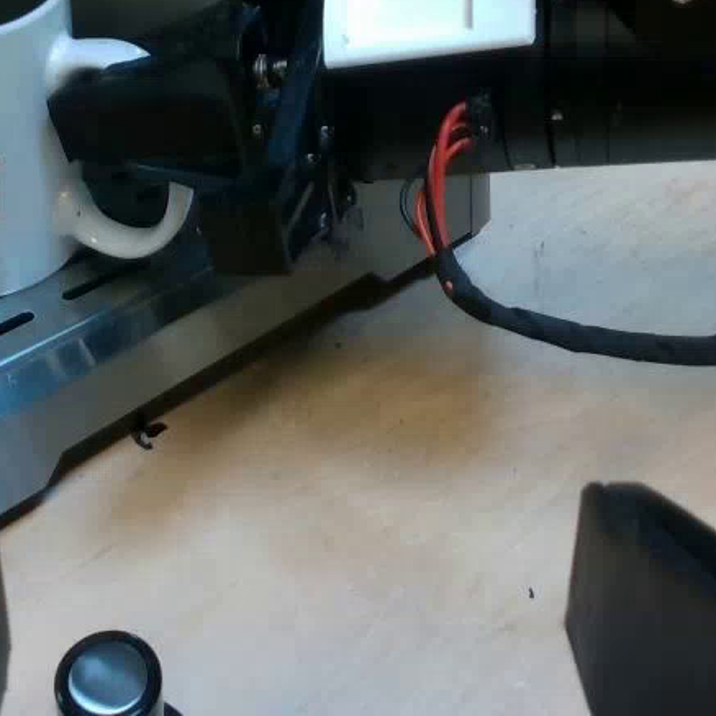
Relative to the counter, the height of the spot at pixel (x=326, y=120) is 0.150 m.
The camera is 0.283 m above the counter.
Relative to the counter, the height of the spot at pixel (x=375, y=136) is 0.146 m.
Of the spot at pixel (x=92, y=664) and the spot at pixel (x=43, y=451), the spot at pixel (x=43, y=451) is lower.
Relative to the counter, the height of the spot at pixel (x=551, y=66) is 0.172 m.
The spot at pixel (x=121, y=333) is 0.053 m above the counter.
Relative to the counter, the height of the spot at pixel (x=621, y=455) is 0.000 m.
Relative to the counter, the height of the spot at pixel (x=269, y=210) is 0.154 m.
